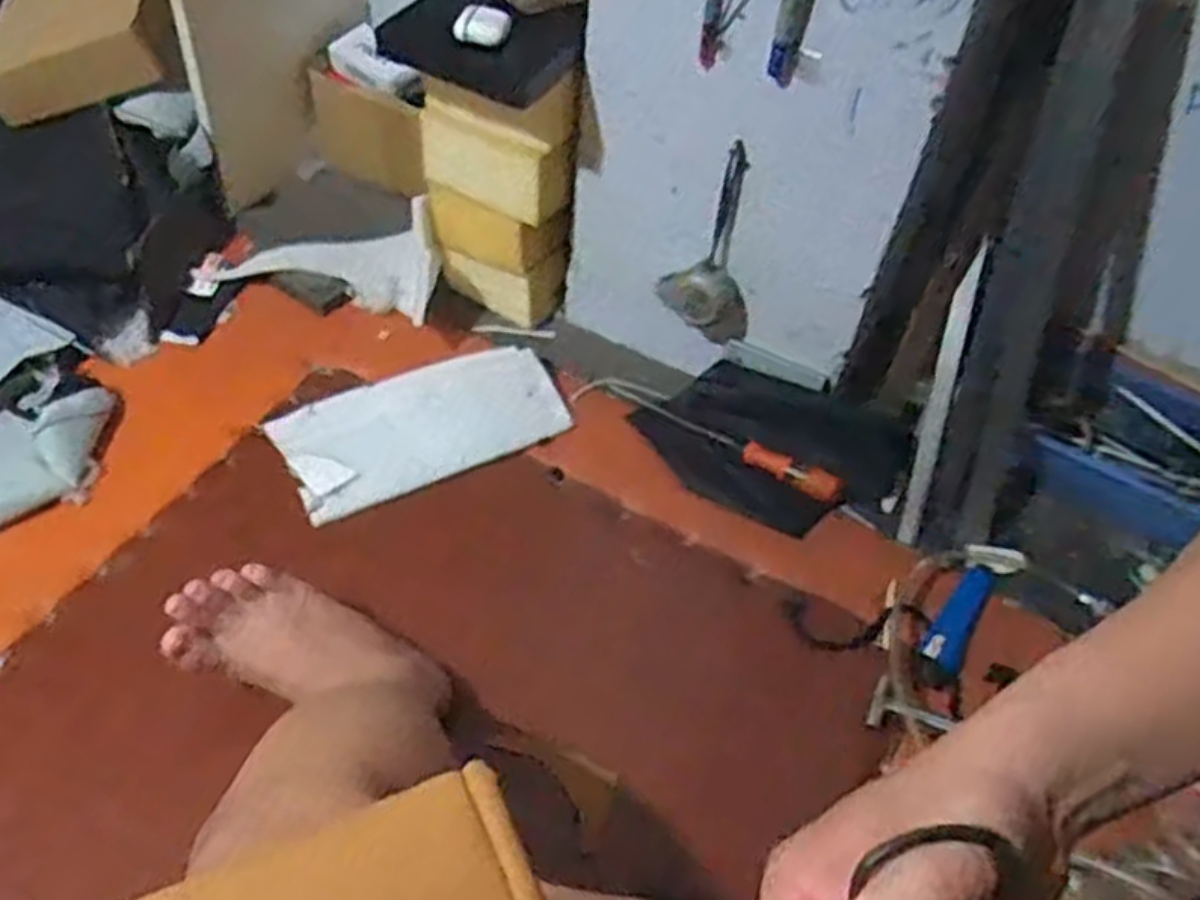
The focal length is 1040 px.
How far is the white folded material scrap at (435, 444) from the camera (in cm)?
104.3
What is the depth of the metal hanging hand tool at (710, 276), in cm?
99.6
